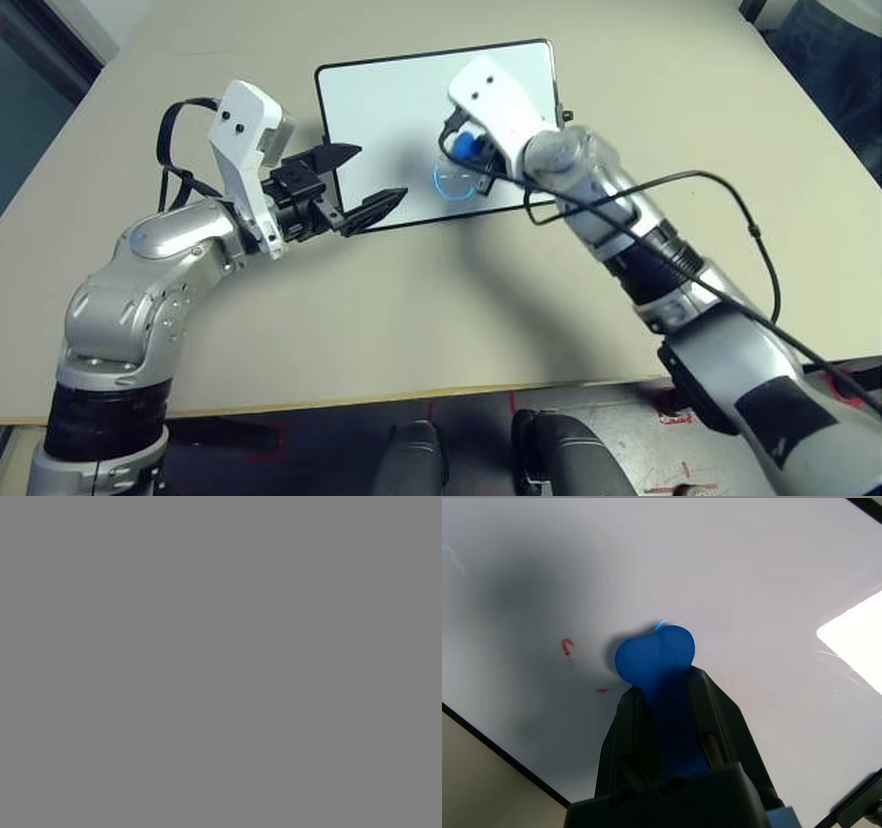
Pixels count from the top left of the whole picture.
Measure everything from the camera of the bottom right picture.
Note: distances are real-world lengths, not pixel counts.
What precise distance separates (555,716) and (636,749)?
0.353 ft

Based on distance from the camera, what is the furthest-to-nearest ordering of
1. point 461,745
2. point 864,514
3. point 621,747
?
1. point 461,745
2. point 864,514
3. point 621,747

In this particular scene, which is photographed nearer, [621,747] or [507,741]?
[621,747]

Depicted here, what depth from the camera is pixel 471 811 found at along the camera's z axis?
191mm

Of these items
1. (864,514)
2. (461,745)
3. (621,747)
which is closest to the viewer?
(621,747)

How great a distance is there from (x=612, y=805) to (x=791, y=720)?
132 mm

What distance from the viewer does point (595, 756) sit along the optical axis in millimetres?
185

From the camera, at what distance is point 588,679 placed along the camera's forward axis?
168 mm

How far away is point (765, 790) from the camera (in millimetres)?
70

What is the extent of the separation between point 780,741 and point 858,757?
0.161ft

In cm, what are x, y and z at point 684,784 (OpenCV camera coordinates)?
(0.6, 3.0, 6.6)

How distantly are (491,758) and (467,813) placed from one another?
0.047 metres

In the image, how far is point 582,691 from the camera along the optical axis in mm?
171

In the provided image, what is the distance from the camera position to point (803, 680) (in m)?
0.154

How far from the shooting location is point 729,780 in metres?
0.062

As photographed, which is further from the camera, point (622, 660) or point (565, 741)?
point (565, 741)

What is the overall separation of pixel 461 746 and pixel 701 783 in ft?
0.616

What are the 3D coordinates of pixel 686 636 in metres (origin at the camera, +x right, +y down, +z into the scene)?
(0.013, -0.012, 0.121)

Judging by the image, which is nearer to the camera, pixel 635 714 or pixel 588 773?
pixel 635 714

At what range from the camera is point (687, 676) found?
11.7cm

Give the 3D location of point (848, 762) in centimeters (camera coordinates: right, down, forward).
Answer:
(12.0, 6.3, 16.8)

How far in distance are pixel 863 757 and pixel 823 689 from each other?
0.056 metres

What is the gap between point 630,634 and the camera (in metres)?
0.157
